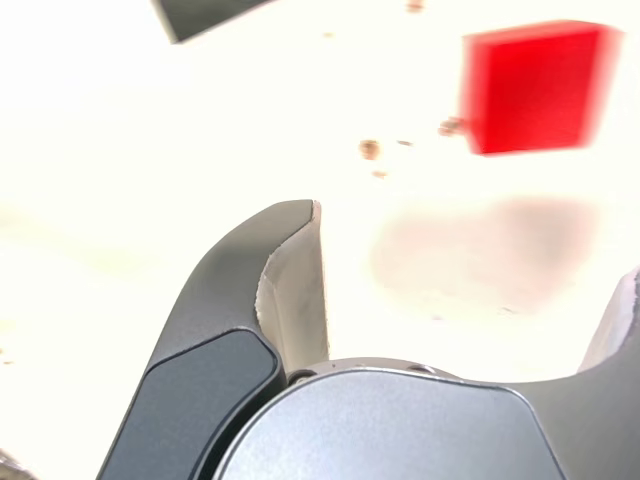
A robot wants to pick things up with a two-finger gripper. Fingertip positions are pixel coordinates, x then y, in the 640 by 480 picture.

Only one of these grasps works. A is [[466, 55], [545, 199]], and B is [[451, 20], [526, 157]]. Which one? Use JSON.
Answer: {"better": "B", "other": "finger_hits_object"}

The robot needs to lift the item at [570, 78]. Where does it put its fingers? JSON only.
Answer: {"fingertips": [[434, 92], [606, 75]]}

